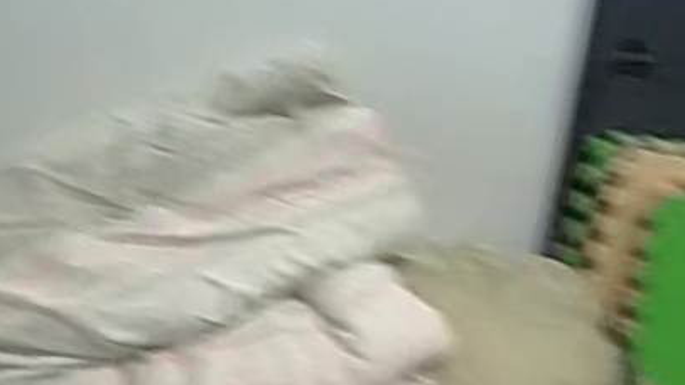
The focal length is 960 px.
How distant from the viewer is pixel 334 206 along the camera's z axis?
60.37 inches

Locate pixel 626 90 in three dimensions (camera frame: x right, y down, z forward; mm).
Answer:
(492, -175, 1804)

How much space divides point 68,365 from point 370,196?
0.55 m

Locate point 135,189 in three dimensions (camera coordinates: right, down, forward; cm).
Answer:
(-32.9, -0.5, 150.8)

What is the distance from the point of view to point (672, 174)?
1.74 metres

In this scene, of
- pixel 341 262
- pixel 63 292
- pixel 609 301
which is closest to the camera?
pixel 63 292

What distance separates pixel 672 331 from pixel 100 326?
1.04m

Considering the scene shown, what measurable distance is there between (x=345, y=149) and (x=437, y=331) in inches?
13.32

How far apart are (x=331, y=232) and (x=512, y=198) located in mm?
508

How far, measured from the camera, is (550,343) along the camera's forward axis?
4.911 ft

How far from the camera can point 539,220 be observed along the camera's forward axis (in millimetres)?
1871

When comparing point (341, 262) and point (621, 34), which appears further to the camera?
point (621, 34)

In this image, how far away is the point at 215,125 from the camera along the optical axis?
153.6 cm

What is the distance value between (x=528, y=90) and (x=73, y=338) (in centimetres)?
97.5

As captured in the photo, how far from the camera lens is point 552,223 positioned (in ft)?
6.11

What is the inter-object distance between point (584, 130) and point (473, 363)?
0.55 meters

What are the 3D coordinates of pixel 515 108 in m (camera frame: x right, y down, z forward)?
(0.315, -0.152, 1.876)

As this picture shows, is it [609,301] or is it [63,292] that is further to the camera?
[609,301]

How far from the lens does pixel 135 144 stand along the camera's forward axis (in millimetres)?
1543

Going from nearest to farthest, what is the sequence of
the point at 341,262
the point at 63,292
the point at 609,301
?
1. the point at 63,292
2. the point at 341,262
3. the point at 609,301

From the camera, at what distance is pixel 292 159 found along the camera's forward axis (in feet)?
5.11

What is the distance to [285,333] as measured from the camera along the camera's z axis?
1.42 metres

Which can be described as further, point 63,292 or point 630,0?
point 630,0
